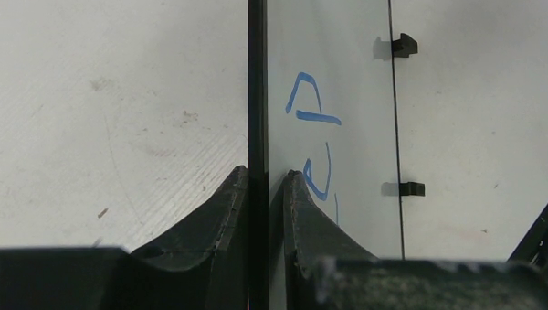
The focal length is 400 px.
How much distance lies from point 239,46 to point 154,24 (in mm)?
92

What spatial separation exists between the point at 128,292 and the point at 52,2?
1.507 ft

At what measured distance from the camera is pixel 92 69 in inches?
15.89

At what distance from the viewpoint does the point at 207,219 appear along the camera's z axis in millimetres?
95

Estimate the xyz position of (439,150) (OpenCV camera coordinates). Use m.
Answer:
(0.179, -0.005, 0.421)

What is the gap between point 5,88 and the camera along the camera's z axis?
0.396m

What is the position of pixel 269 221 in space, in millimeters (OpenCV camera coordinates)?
(-1, 21, 128)

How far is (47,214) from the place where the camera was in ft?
1.274

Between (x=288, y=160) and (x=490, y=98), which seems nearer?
(x=288, y=160)

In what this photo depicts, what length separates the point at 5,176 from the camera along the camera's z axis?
0.388 m

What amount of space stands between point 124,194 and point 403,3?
36.3cm

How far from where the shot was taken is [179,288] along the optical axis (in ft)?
0.156

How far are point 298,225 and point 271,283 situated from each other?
0.045 meters

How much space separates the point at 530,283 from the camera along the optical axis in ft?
0.107

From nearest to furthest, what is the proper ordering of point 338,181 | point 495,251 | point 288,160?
1. point 288,160
2. point 338,181
3. point 495,251

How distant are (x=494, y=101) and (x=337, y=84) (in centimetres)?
29.9

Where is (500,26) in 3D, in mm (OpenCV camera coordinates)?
(262, -148, 439)

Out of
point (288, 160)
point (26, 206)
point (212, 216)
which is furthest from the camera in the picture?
point (26, 206)

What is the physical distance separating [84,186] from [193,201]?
107mm

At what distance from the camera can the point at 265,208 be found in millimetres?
128

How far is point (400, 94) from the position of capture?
42.4cm

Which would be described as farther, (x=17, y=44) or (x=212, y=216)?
(x=17, y=44)

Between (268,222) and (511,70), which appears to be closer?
(268,222)
